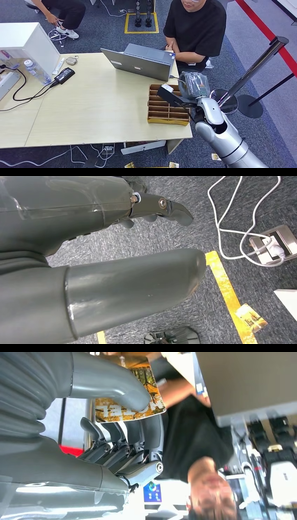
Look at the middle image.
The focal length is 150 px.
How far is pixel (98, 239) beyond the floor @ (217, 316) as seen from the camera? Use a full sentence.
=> The depth of pixel (98, 239) minus the depth of the floor @ (217, 316) comes out to 31.3 centimetres.
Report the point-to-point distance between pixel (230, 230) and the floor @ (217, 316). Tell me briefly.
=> distance from pixel (230, 230) to the floor @ (217, 316) is roughly 32.9 centimetres
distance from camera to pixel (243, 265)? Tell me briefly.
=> The range from the camera to pixel (243, 265) is 53.9 centimetres.
